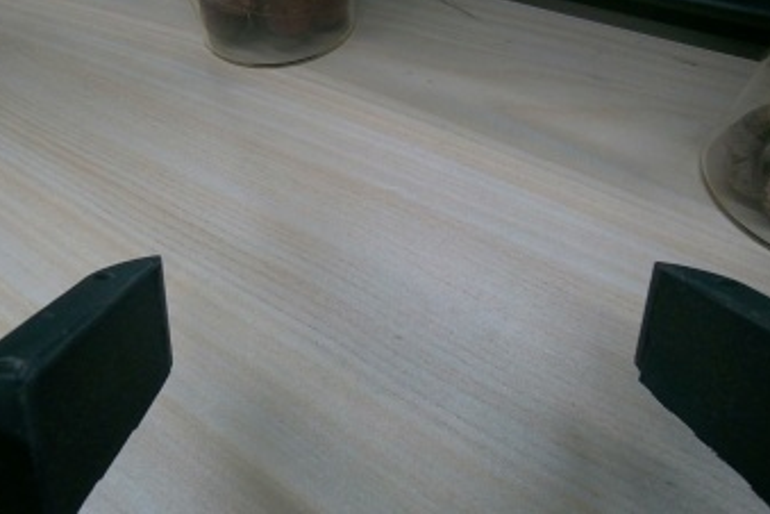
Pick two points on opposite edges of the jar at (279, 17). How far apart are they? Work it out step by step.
Actual size ~ 6.0 cm
Opposite edges: (201, 17), (353, 17)
Size in the image = 353 - 201 = 152 px
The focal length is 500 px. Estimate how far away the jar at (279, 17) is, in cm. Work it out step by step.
Distance = focal length * actual size / size in the image = 500 * 6.0 / 152 = 19.7 cm
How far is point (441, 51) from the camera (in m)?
0.197
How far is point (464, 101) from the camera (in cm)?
17.8
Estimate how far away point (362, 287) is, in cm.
13.3
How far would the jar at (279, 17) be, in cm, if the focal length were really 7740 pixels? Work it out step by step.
Distance = focal length * actual size / size in the image = 7740 * 6.0 / 152 = 305.5 cm
